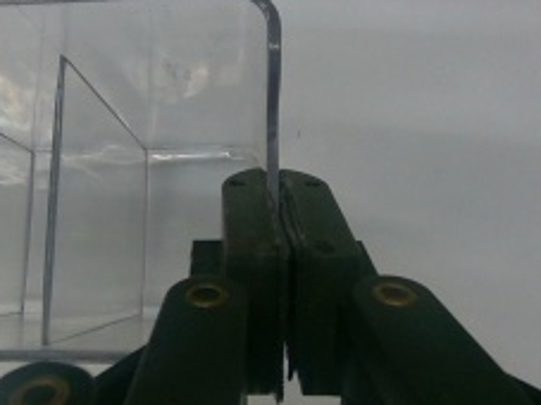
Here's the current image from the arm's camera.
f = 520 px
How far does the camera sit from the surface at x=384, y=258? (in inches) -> 7.0 inches
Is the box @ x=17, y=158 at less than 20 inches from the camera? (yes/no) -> Yes
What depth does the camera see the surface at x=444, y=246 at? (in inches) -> 7.0 inches
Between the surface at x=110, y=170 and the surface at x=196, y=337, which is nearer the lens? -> The surface at x=196, y=337
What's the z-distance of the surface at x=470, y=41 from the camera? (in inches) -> 7.5 inches
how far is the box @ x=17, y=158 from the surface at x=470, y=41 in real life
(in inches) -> 6.7 inches
